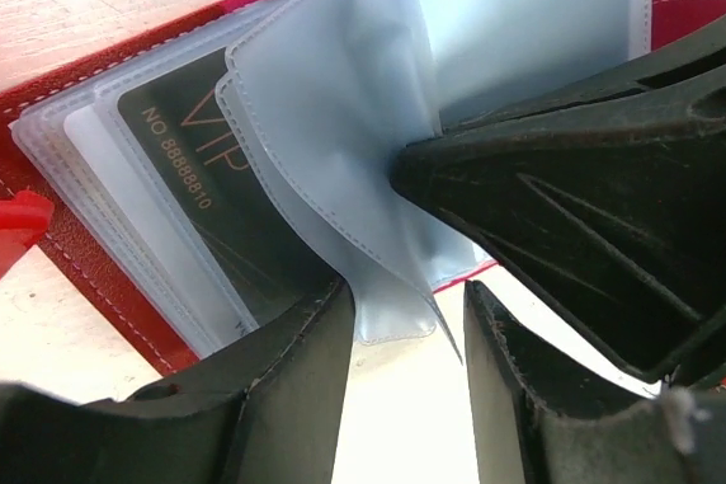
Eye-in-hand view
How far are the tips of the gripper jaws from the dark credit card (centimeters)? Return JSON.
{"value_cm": 7.2}
